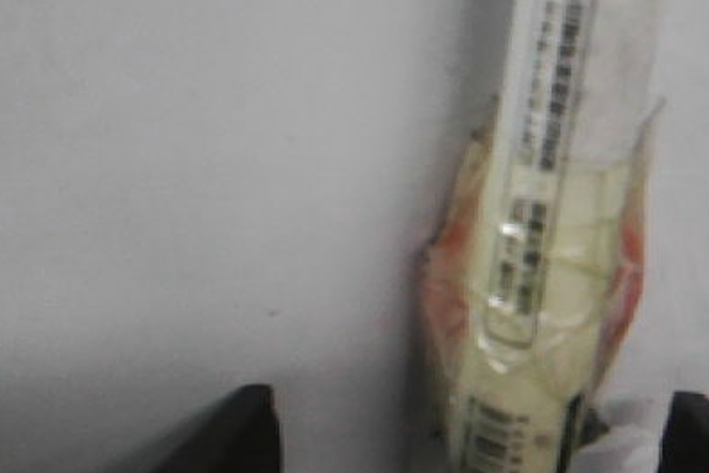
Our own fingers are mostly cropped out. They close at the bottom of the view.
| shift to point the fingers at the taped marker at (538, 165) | Right 0.3 inches, up 1.7 inches. |
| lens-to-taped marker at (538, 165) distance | 3.4 inches. |
